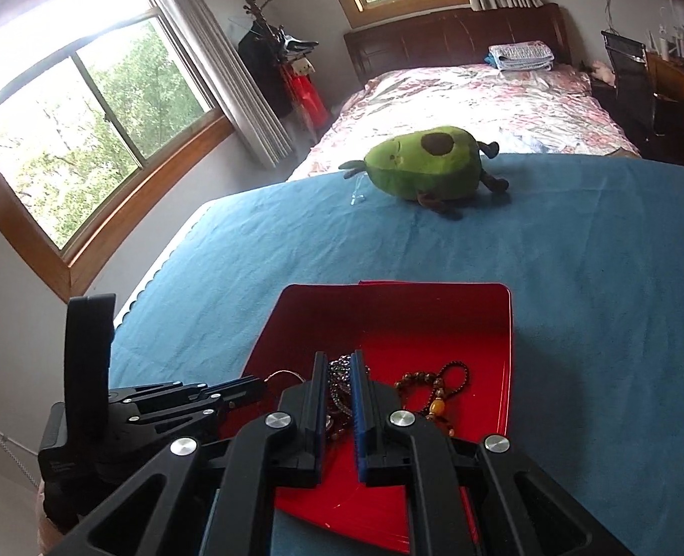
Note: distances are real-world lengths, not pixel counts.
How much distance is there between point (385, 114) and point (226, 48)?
112.1cm

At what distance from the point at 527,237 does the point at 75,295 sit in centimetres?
160.7

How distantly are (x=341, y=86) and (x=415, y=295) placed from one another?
2668mm

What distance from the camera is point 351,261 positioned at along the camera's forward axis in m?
0.444

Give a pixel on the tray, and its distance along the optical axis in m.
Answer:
[388,311], 0.331 m

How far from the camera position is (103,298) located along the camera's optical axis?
0.400ft

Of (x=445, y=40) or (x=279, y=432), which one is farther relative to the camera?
(x=445, y=40)

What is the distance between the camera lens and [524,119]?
1.129 metres

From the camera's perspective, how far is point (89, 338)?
0.371 ft

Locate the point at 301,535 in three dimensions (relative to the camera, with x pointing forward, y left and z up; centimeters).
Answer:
(21.8, 3.8, -24.8)

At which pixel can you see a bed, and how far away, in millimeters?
[478, 95], 1429 millimeters

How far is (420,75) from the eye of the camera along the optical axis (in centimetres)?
176.7

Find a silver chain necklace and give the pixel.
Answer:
(338,381)

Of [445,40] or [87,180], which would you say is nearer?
[87,180]

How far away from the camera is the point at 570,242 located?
30.9 cm

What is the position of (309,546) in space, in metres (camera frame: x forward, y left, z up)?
(0.208, 0.029, -0.253)

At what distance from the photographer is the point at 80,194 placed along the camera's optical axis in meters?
1.079

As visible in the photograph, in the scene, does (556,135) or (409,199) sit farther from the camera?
(556,135)

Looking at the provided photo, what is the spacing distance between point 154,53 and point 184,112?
19.54 inches

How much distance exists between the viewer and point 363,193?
0.553 m
